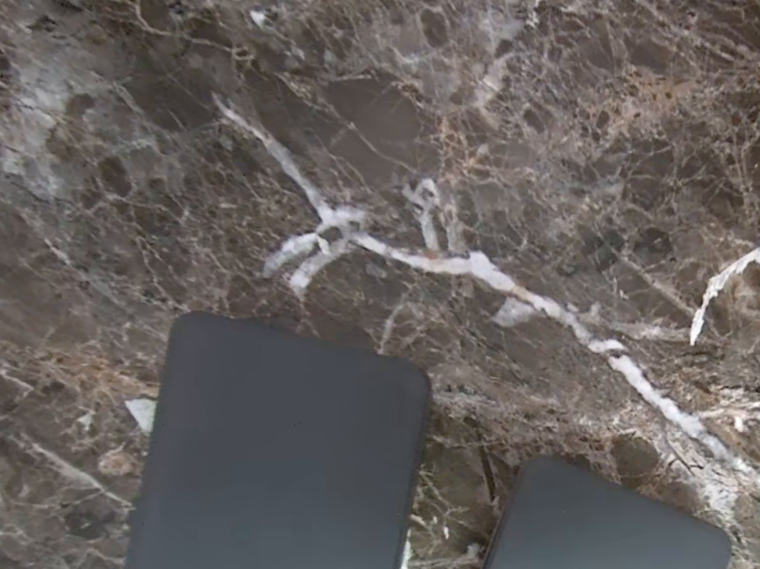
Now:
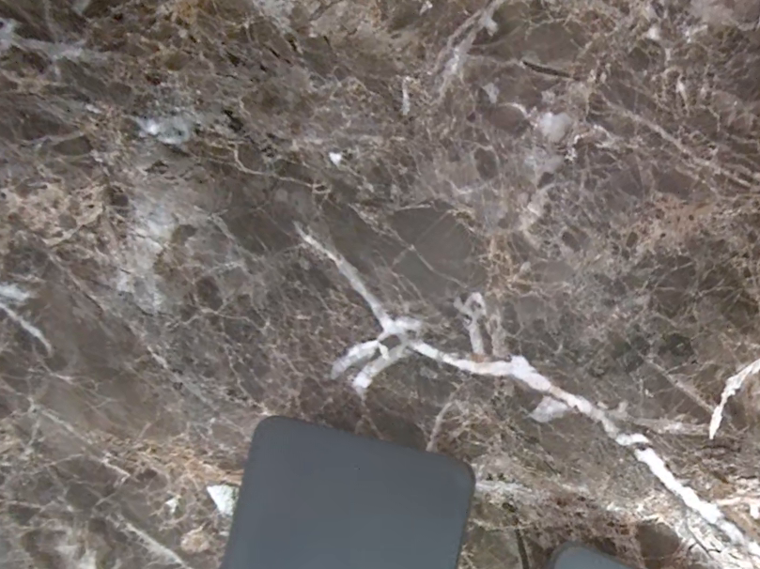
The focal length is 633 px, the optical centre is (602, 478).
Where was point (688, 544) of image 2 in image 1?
[667, 460]
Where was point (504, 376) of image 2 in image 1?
[462, 274]
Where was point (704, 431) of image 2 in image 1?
[684, 336]
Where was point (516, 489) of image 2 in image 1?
[478, 402]
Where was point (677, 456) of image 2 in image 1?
[656, 364]
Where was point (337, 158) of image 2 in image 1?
[260, 17]
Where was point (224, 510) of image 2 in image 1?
[146, 427]
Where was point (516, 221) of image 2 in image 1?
[470, 96]
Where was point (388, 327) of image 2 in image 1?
[327, 217]
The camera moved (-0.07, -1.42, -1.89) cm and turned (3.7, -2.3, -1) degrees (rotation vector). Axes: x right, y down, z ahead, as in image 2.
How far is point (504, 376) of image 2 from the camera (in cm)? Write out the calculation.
Same point in image 1: (462, 274)
Lens distortion: small, but non-square pixels can throw off triangulation
Depth ≈ 22.5 cm
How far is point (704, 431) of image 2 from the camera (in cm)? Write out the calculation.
Same point in image 1: (684, 336)
Lens distortion: small, but non-square pixels can throw off triangulation
Depth ≈ 23.3 cm
